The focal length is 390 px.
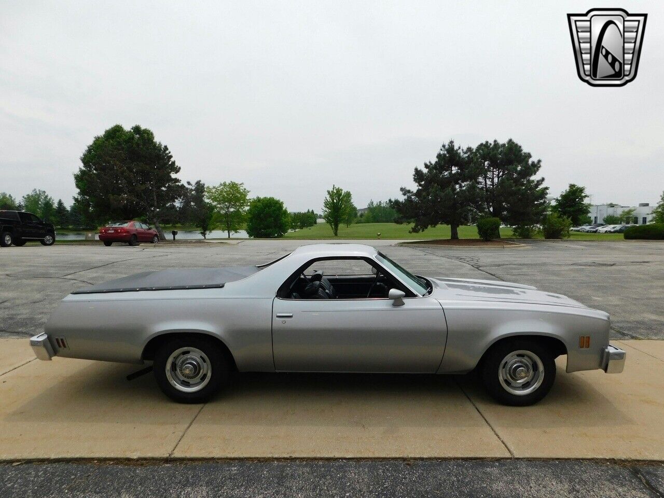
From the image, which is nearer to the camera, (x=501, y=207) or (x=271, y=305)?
(x=271, y=305)

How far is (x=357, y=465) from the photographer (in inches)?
102

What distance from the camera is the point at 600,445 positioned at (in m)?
2.82

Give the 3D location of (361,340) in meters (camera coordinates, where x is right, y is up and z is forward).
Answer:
(0.25, -0.77, 3.27)

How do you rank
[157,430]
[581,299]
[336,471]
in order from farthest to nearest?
[581,299], [157,430], [336,471]

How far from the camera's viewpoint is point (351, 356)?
130 inches

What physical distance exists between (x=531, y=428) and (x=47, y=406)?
4.05 m

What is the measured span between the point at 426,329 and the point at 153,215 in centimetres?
3577

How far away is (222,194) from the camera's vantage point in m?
69.1

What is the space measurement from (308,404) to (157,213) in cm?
3515

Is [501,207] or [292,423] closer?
[292,423]

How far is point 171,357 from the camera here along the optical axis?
336 cm

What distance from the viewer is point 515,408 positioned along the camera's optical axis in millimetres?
3332

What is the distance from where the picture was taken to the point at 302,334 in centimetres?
327

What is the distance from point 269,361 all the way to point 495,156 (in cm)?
3025

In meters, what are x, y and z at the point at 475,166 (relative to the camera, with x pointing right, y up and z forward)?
(10.09, 5.80, 27.39)

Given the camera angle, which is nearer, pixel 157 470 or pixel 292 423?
pixel 157 470

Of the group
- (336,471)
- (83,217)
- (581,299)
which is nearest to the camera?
(336,471)

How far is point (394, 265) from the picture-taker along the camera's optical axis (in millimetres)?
3885

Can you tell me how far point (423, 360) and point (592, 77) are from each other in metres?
8.02

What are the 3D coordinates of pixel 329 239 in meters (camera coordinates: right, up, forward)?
(-0.29, 0.93, 40.06)

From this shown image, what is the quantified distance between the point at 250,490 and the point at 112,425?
1463 mm

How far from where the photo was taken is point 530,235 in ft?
113
